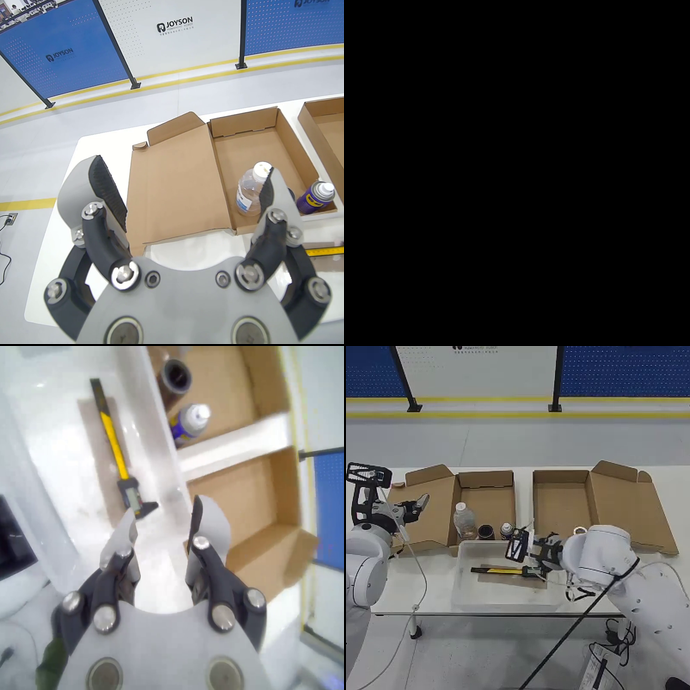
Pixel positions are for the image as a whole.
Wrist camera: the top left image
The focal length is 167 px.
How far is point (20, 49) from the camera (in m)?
1.815
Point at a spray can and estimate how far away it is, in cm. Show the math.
Position in the image: (315, 197)
Opposite edges: (307, 189), (325, 206)
Span in the image = √((325 - 307)² + (206 - 189)²) = 25 px
True span ≈ 4.6 cm
Distance from the camera = focal length × true span / span in the image = 167 × 4.6 / 25 = 30.7 cm
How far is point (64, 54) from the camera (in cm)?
195.0
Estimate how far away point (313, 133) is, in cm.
45.8
